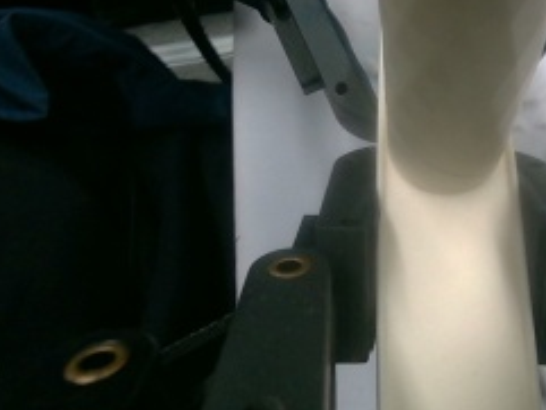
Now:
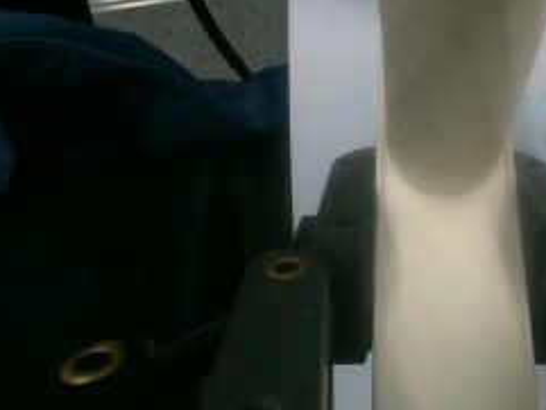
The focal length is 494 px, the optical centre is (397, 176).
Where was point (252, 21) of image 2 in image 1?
hidden
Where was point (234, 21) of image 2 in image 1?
hidden
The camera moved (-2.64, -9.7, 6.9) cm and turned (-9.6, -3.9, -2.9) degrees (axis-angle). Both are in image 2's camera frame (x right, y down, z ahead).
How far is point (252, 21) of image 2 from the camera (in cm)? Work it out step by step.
Match in image 1: hidden, so can't triangulate
Depth ~ 121.4 cm
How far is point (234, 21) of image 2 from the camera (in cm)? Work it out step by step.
Match in image 1: hidden, so can't triangulate
Depth ~ 122.2 cm
